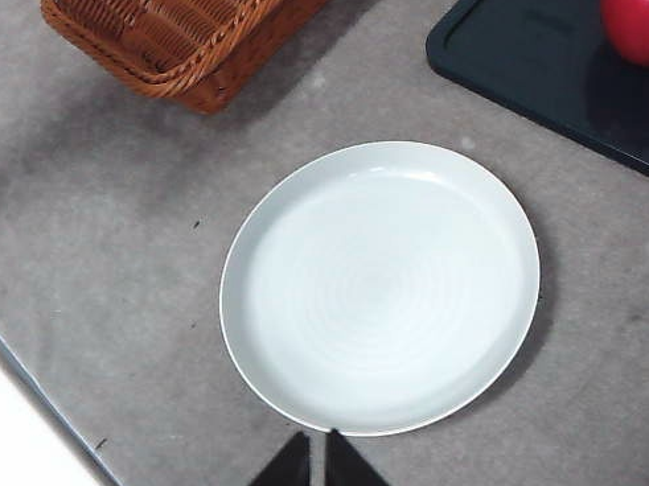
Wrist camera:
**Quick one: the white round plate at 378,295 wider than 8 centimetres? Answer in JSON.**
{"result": true}

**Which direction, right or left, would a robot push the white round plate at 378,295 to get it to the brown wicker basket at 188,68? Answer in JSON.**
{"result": "left"}

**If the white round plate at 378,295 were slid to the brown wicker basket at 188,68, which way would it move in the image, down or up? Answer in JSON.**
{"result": "up"}

